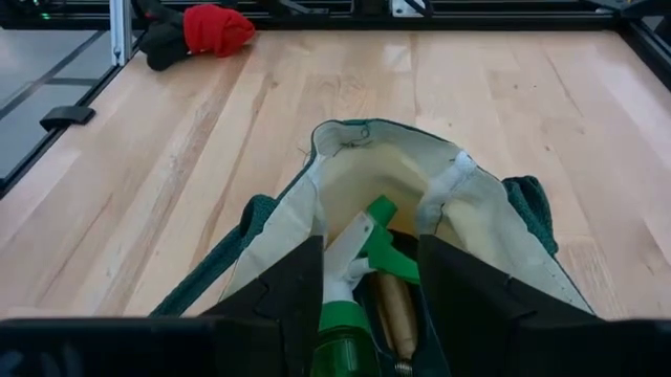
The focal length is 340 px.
Query: Quick check: the green spray bottle or the wooden handle, which is closer to the claw?
a. the wooden handle b. the green spray bottle
Result: b. the green spray bottle
